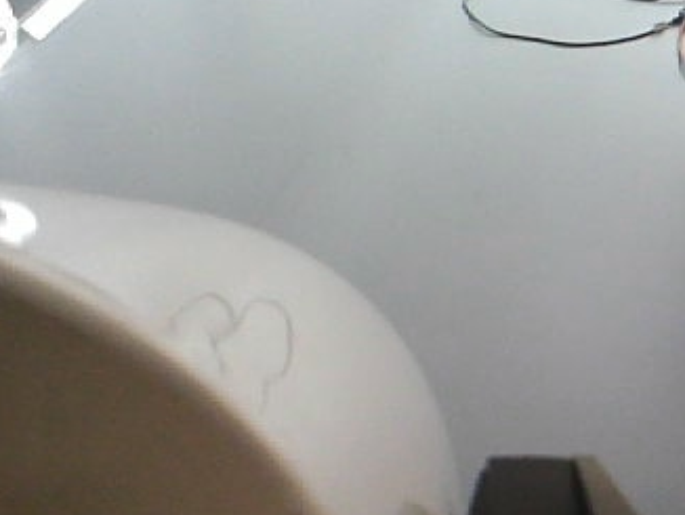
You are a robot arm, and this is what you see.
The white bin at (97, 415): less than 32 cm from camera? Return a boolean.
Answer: True
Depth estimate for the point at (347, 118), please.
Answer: 190.5 cm.
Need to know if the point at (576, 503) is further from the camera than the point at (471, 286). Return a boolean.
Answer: False
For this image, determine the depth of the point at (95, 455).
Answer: 16.0 cm.
